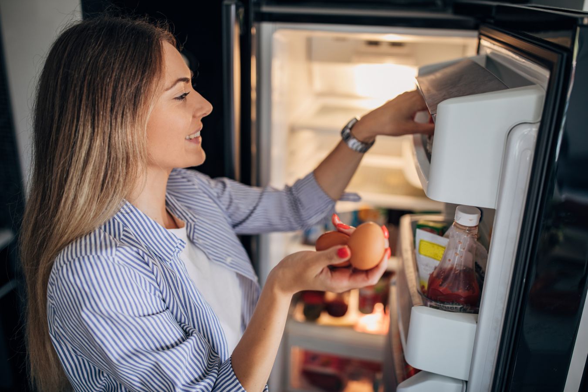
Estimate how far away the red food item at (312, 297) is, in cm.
194.6
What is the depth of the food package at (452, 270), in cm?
97.6
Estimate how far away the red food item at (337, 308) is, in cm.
191.4
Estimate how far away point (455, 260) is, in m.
0.89
